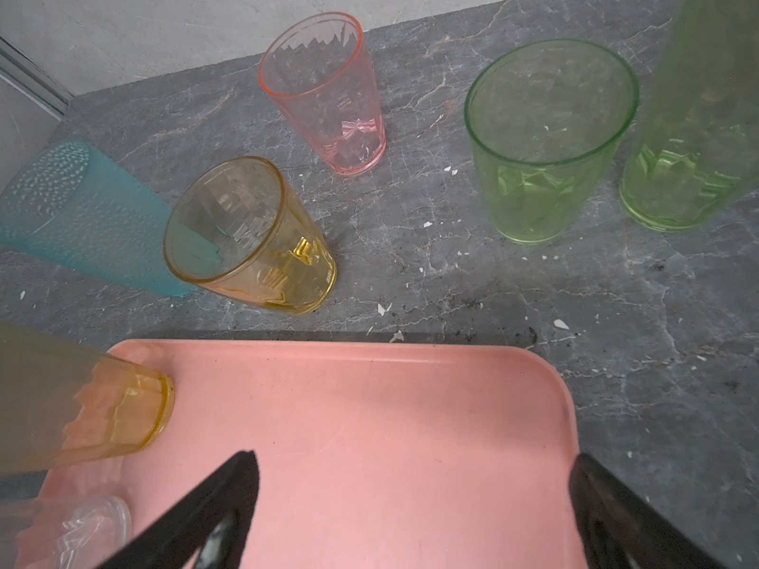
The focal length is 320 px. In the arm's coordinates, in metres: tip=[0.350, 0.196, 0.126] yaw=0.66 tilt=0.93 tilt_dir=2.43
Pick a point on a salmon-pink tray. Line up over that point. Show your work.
Salmon-pink tray: pixel (415, 447)
Where the gripper would land: (455, 455)
Error right in the picture ≈ -0.025 m
Error up in the picture ≈ 0.005 m
Picture right, in the arm's axes = (cos(yaw), sin(yaw)) = (cos(0.66), sin(0.66)) = (0.790, 0.613)
Picture up, in the arm's axes = (-sin(yaw), cos(yaw)) = (-0.613, 0.790)
Move = error right * picture right + error up * picture up = -0.025 * (0.790, 0.613) + 0.005 * (-0.613, 0.790) = (-0.023, -0.011) m
Goal = tip + move = (0.350, 0.196) + (-0.023, -0.011) = (0.327, 0.185) m
Length of the move = sqrt((-0.023)^2 + (-0.011)^2) = 0.025 m
Lined up already (within 0.02 m)? 0.025 >= 0.02, so no
